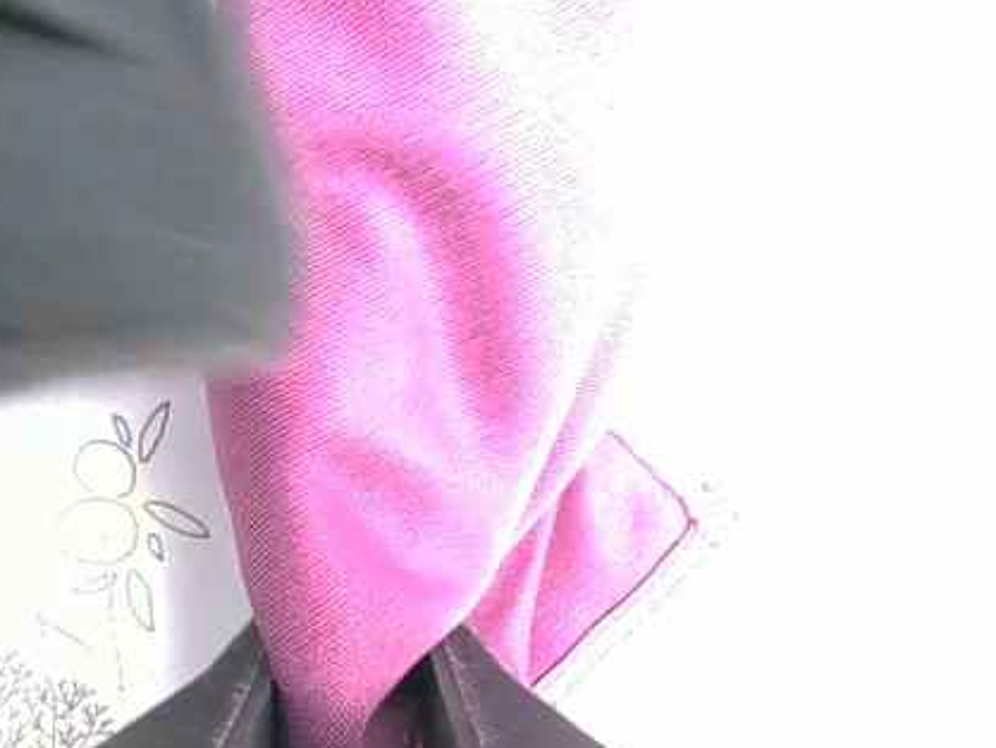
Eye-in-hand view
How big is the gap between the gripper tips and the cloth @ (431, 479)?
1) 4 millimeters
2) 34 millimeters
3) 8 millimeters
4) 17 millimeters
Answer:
2) 34 millimeters
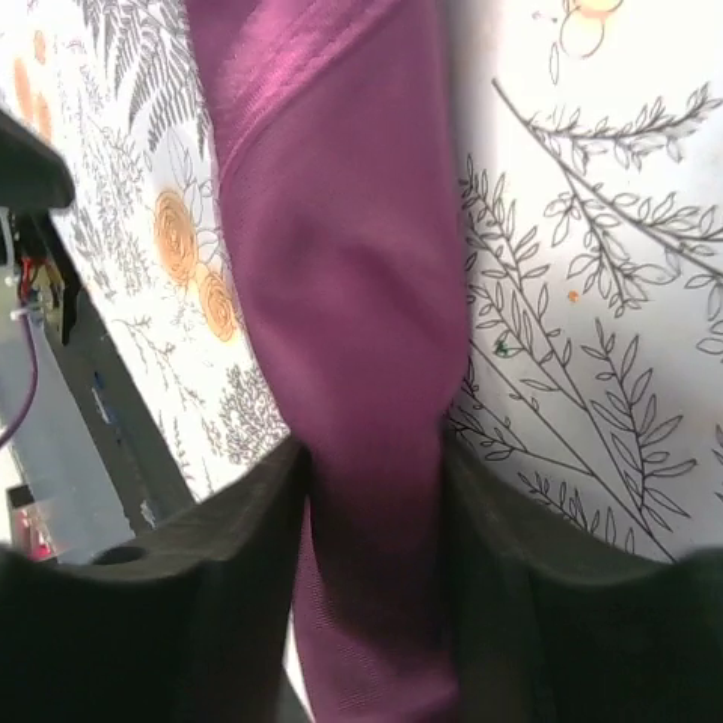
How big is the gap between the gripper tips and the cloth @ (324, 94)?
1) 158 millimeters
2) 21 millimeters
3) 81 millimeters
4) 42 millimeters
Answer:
3) 81 millimeters
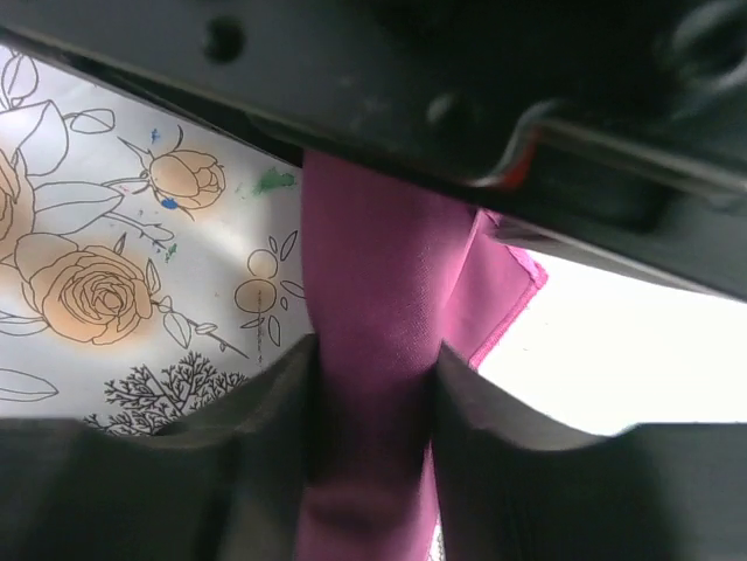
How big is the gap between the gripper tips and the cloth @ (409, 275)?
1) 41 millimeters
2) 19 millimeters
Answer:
1) 41 millimeters
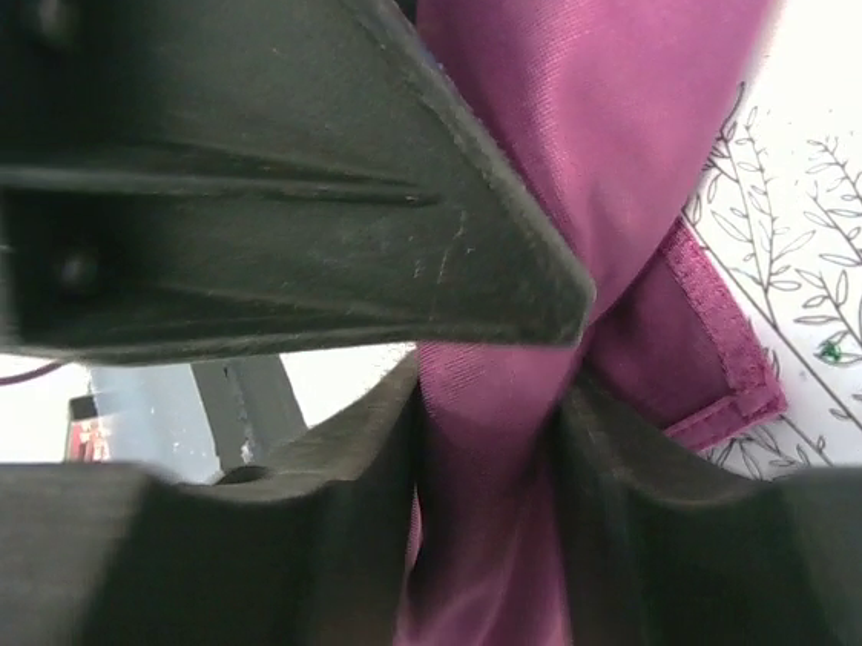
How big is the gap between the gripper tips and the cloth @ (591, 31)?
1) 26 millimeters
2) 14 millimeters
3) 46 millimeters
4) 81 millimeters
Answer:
4) 81 millimeters
